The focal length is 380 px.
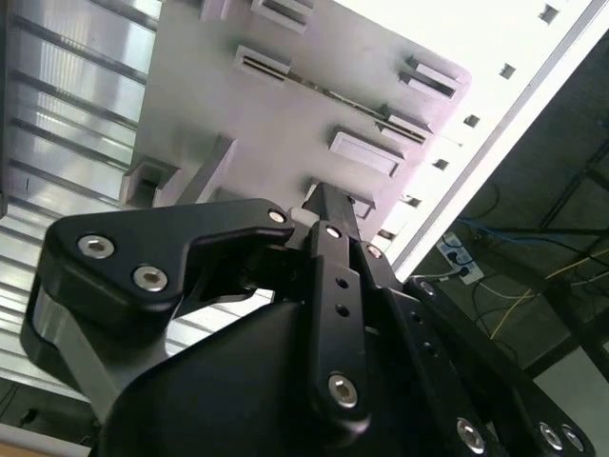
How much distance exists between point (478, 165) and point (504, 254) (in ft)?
3.806

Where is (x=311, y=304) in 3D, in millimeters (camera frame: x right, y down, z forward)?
(2, 18, 86)

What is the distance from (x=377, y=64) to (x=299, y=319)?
0.227 m

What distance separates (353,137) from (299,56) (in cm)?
6.8

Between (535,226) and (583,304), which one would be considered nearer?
(535,226)

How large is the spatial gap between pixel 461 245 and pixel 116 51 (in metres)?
1.259

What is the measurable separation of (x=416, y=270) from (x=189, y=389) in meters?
1.412

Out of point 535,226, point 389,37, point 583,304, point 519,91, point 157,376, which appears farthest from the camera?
point 583,304

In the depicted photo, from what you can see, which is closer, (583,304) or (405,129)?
(405,129)

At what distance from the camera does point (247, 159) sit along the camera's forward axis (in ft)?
1.001

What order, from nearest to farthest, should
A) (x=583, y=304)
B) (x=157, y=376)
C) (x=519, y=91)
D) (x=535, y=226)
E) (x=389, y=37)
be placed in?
(x=157, y=376) < (x=389, y=37) < (x=519, y=91) < (x=535, y=226) < (x=583, y=304)

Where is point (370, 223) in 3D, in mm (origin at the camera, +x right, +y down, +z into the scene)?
(59, -2, 331)

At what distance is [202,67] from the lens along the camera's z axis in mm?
270

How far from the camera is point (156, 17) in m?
0.260

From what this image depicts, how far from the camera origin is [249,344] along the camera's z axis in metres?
0.075

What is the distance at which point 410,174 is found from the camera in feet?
1.004

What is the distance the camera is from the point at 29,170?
1.070ft

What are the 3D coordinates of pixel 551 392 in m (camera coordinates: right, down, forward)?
(1.049, 0.706, 1.574)

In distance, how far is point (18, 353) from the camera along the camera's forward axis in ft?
1.505

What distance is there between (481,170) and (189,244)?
0.285 meters

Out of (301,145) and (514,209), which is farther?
(514,209)

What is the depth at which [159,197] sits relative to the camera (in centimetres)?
28.2

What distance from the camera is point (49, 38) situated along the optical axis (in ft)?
0.882
